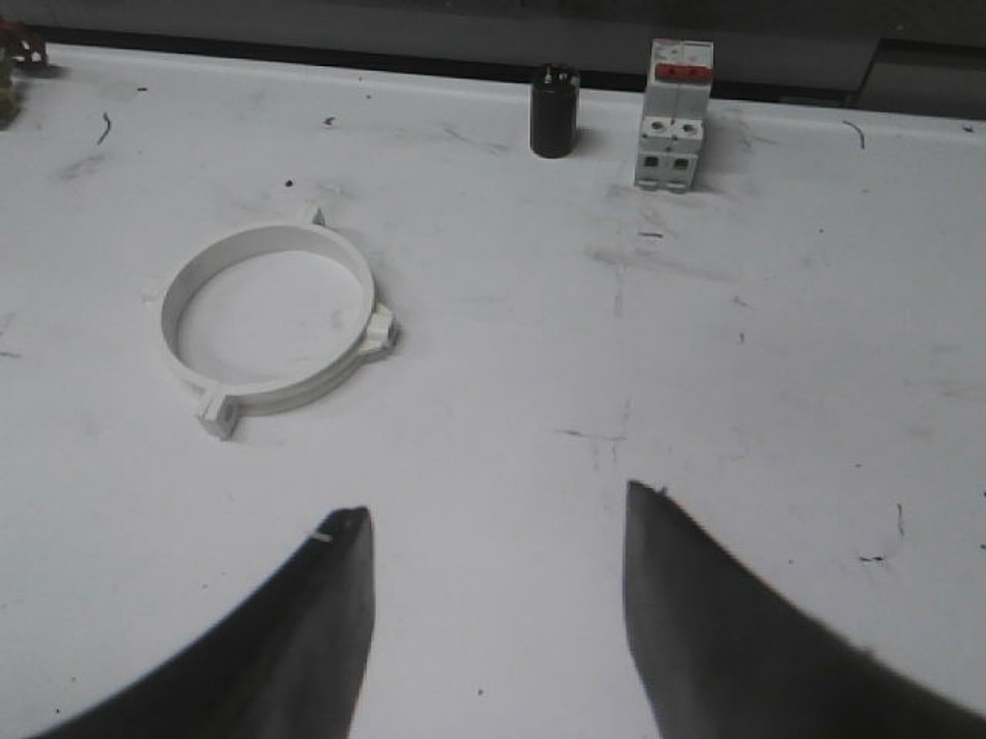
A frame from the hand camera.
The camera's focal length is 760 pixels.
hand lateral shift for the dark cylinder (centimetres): 4 right
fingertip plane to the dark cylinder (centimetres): 39
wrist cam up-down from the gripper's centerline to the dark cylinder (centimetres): 6 up
